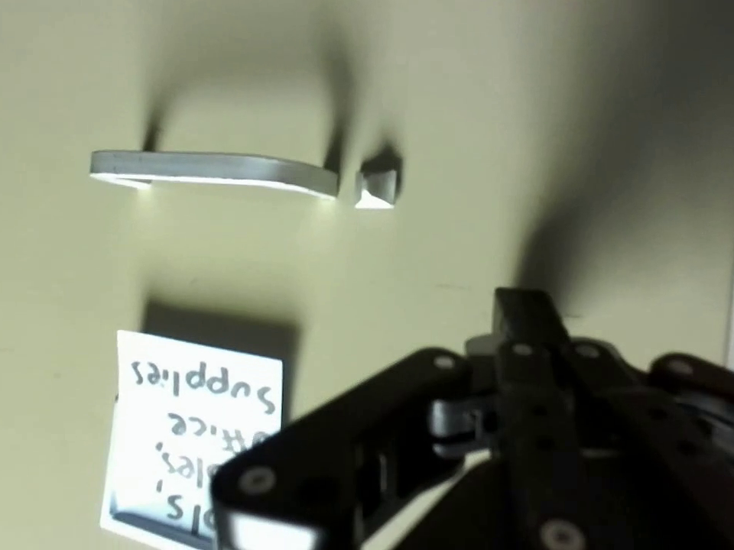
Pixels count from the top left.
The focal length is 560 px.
Measure the surface at (395, 490) to the surface at (462, 525), straight line.
A. 0.017 meters B. 0.156 meters C. 0.074 meters D. 0.035 meters
=> D
How far from the camera would you say the surface at (462, 525) is?
A. 0.083 meters B. 0.138 meters
=> A
Please identify which of the surface at (371, 390) and the surface at (716, 469) is nearest the camera.
A. the surface at (371, 390) B. the surface at (716, 469)
=> B
Please tell me the depth of the surface at (476, 401) as seen from the camera.
A. 0.062 meters B. 0.032 meters C. 0.121 meters D. 0.235 meters
=> C
The surface at (476, 401) to the surface at (519, 479), how far?
A. 0.103 meters B. 0.039 meters C. 0.064 meters D. 0.166 meters
=> B
How much distance separates the camera from the surface at (395, 490)?
A. 0.212 meters B. 0.063 meters C. 0.389 meters D. 0.116 meters
=> D
So which is further, the surface at (519, 479) or the surface at (537, 321)?
A. the surface at (537, 321) B. the surface at (519, 479)
=> A
I'd like to know the distance between the surface at (716, 469) and the surface at (371, 390).
A. 0.300 meters B. 0.029 meters C. 0.063 meters D. 0.137 meters
=> C
